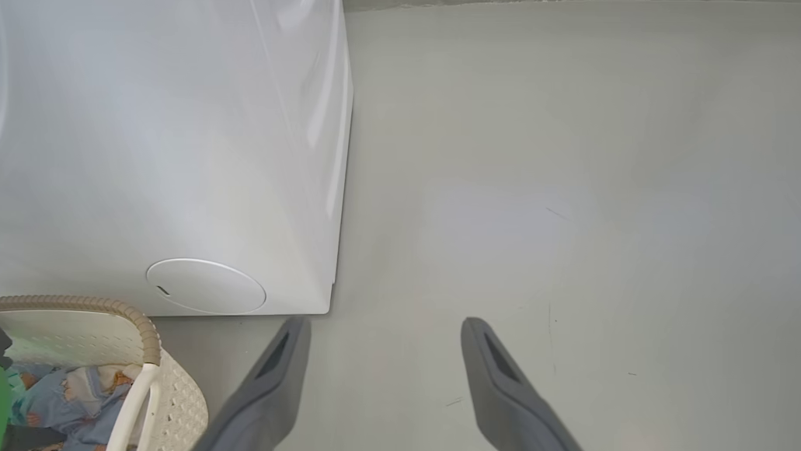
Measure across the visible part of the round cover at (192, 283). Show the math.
Actual size ≈ 10.5 cm
Endpoints: (146, 272), (264, 301)
Size in pixels = √((264 - 146)² + (301 - 272)²) = 122 px
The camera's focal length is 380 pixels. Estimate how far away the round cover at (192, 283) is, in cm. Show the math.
Depth = focal length × actual size / size in pixels = 380 × 10.5 / 122 = 32.7 cm
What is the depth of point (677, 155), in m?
0.50
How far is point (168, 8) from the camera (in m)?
0.16
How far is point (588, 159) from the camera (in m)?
0.51
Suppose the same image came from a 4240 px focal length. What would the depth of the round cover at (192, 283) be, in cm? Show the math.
Depth = focal length × actual size / size in pixels = 4240 × 10.5 / 122 = 364.9 cm
